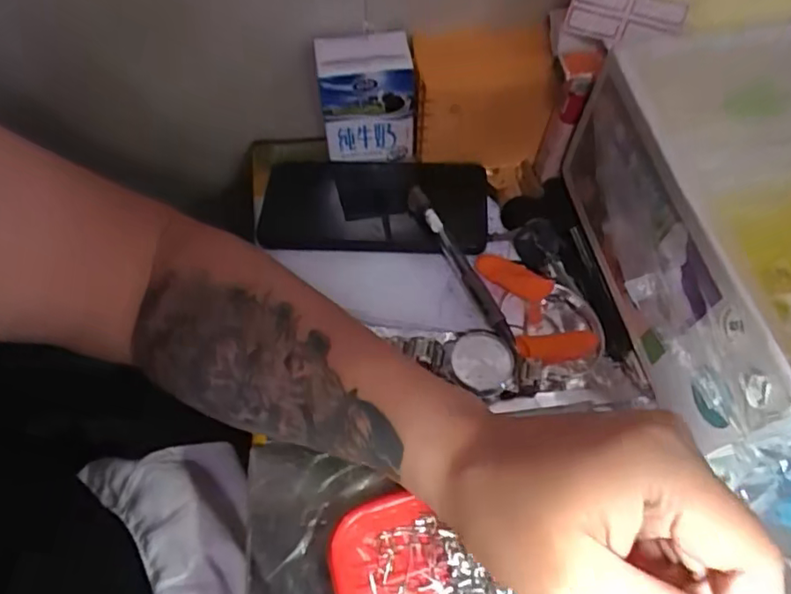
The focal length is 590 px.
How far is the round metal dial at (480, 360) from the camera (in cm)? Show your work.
Edges: (448, 363), (514, 363)
Real size ≈ 4.0 cm
Size in the image = 514 - 448 = 66 px
Distance from the camera = focal length · real size / size in the image = 590 · 4.0 / 66 = 35.8 cm
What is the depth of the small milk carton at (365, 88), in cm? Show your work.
Edges: (365, 34), (364, 161)
Real size ≈ 8.9 cm
Size in the image = √((365 - 364)² + (161 - 34)²) = 127 px
Distance from the camera = focal length · real size / size in the image = 590 · 8.9 / 127 = 41.3 cm
